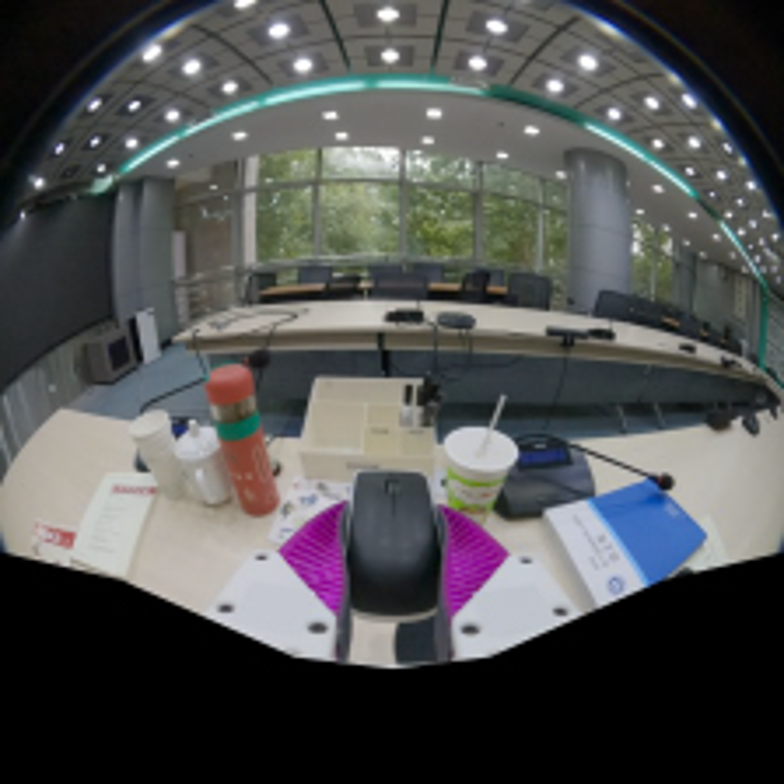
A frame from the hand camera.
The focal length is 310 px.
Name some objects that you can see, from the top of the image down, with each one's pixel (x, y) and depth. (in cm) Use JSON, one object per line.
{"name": "black office chair", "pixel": [432, 271], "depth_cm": 431.0}
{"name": "black office chair", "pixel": [306, 274], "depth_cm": 408.1}
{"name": "black office chair", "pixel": [257, 281], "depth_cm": 423.5}
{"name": "black office chair", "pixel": [474, 285], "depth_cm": 265.5}
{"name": "black office chair", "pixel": [390, 285], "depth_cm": 241.9}
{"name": "black office chair", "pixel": [341, 288], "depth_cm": 260.9}
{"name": "black office chair", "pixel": [526, 292], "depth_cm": 277.8}
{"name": "black office chair", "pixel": [614, 306], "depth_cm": 267.5}
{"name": "red thermos bottle", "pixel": [229, 390], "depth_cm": 32.7}
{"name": "beige storage box", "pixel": [351, 425], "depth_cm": 52.7}
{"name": "white paper cup", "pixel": [152, 435], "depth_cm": 34.9}
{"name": "white paper cup", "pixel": [477, 477], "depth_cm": 33.2}

